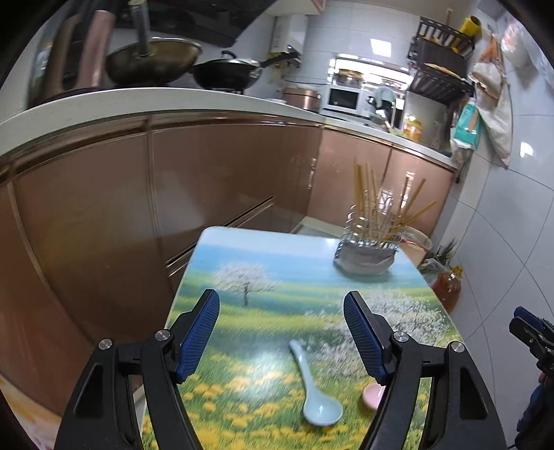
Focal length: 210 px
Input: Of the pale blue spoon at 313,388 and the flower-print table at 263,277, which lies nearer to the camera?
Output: The pale blue spoon
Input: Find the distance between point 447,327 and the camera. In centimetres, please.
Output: About 33.5 cm
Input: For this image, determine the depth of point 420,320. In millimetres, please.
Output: About 356 mm
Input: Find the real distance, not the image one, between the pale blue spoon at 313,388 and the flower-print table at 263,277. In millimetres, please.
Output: About 238 mm
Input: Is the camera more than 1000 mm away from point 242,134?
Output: No
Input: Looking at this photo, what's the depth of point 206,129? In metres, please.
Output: About 0.411 m
